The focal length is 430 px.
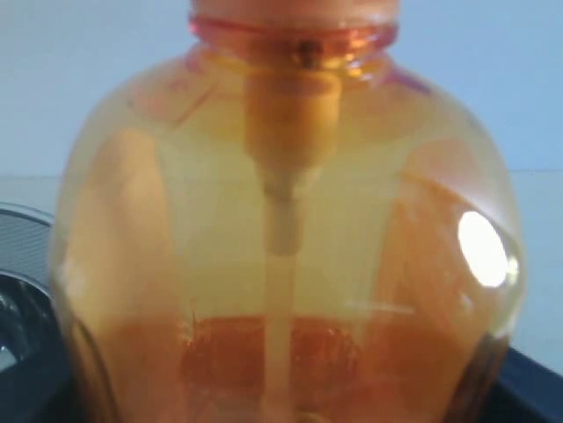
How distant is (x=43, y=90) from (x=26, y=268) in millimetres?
227

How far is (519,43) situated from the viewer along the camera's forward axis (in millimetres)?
432

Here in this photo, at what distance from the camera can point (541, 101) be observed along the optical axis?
482 mm

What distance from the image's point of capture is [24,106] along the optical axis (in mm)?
416

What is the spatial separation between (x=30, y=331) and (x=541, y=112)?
20.59 inches

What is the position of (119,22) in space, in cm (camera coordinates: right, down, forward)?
(-14.3, -15.0, 38.8)

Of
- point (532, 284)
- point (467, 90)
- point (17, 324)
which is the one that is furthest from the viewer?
point (467, 90)

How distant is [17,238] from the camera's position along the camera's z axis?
257mm

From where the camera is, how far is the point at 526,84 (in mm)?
468

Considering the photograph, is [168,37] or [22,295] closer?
[22,295]

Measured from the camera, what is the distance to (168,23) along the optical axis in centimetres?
39.5

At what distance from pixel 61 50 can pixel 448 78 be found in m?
0.38

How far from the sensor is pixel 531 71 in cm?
45.9

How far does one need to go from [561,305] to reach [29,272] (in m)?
0.36

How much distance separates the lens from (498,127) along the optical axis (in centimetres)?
49.6

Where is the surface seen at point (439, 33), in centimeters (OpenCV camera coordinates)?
(15.3, -15.3, 42.1)

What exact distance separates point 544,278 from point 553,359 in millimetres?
85

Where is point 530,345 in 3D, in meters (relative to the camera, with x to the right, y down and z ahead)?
(0.166, 0.101, 0.290)

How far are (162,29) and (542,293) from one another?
38.6 centimetres

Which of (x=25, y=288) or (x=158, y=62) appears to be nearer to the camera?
(x=25, y=288)

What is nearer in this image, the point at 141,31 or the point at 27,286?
the point at 27,286

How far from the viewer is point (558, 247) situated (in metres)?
0.39

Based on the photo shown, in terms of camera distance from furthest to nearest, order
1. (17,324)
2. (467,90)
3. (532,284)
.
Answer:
(467,90)
(532,284)
(17,324)
